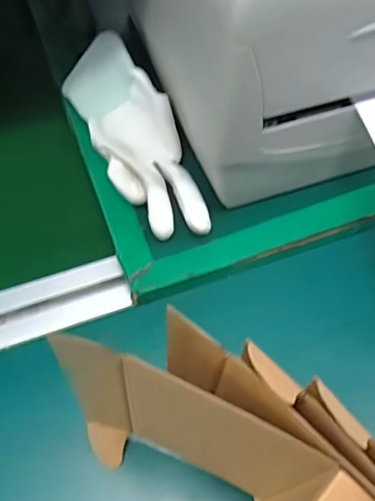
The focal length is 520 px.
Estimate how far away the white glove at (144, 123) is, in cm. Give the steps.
Edges: (97, 35), (206, 234)
True size ~ 15.7 cm
Size in pixels = sqrt((206 - 97)**2 + (234 - 35)**2) = 227 px
Distance from the camera = focal length * true size / size in pixels = 520 * 15.7 / 227 = 36.0 cm
